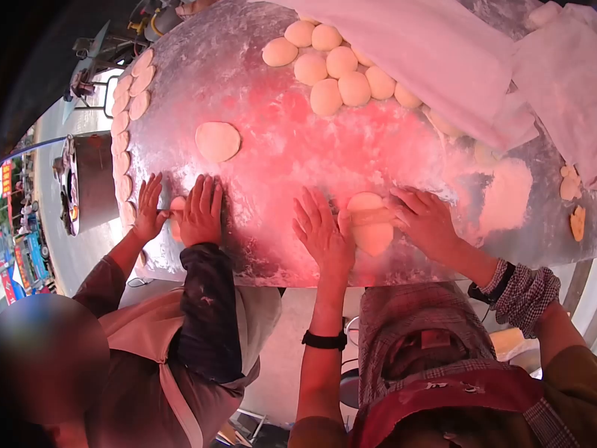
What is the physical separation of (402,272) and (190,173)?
21.37 inches

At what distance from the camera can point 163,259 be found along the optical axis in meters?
0.63

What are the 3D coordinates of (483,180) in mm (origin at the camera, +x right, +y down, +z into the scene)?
(343, -92, 323)

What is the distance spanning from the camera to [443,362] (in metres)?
0.30

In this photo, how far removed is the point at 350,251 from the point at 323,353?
0.574 feet

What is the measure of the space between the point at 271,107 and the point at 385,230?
0.33 m

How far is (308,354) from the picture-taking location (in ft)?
1.08

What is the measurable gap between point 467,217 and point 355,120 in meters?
0.28

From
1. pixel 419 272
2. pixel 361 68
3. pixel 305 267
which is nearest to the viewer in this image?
pixel 361 68

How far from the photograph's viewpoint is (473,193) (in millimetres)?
335

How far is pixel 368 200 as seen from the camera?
15.42 inches

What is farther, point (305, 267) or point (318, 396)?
point (305, 267)

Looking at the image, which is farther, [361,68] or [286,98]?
[286,98]

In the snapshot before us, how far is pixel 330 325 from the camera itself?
0.34m

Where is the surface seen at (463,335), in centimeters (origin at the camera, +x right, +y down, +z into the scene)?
(33.5, 23.2, 34.1)

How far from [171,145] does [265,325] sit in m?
0.63

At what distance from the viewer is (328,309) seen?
34.8 centimetres

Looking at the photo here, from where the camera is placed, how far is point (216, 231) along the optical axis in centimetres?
48.0

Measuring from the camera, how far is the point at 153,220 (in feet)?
1.68

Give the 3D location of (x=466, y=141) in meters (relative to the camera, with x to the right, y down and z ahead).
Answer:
(0.306, -0.163, 0.324)

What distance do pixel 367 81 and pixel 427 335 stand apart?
20.57 inches

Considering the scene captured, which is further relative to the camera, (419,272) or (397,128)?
(419,272)

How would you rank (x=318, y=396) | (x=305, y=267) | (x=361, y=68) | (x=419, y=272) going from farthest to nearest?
(x=305, y=267)
(x=419, y=272)
(x=361, y=68)
(x=318, y=396)
